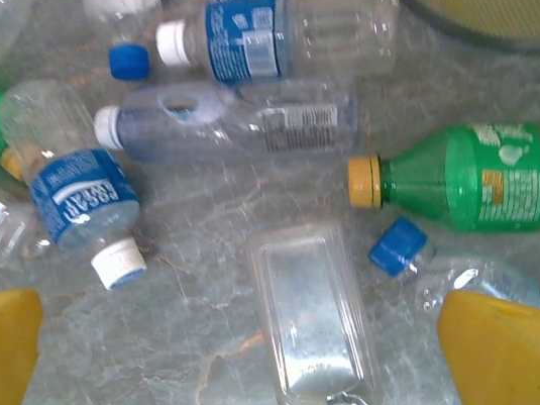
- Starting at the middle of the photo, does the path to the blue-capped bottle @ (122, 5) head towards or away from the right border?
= away from
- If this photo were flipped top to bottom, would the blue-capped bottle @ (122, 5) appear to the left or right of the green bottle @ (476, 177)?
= left
